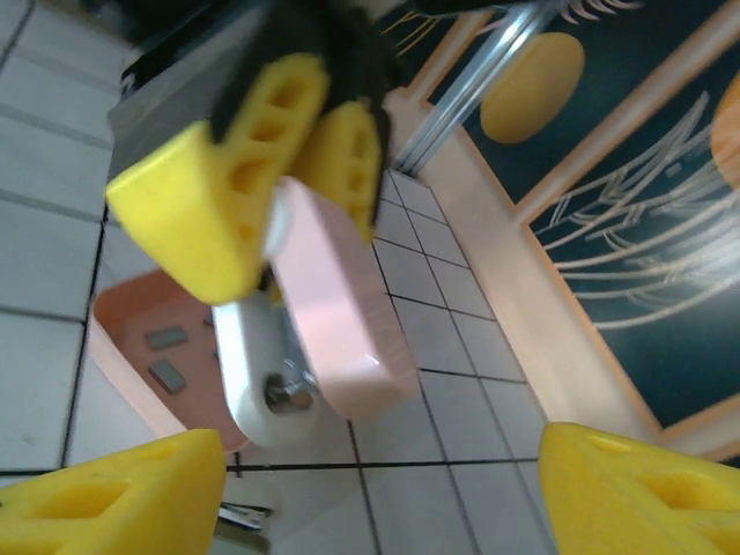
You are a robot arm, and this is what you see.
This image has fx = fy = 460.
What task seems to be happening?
Grippers seem to be handling a pink and white stapler-like object, perhaps to load it with the small grey pieces.
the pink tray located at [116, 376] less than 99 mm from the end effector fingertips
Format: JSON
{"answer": false}
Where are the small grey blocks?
The small grey blocks are in the pinkish tray on the tiled surface.
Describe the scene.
A gripper with yellow and black fingers holds a pink and white object above a white tiled surface. A pinkish tray with small grey pieces sits beneath it, and another pair of yellow fingertips shows at the bottom edge. On the right is a dark panel with a light wooden frame, decorated with white lines and orange-yellow round shapes.
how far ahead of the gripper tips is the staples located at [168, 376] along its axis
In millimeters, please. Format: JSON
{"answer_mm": 180}
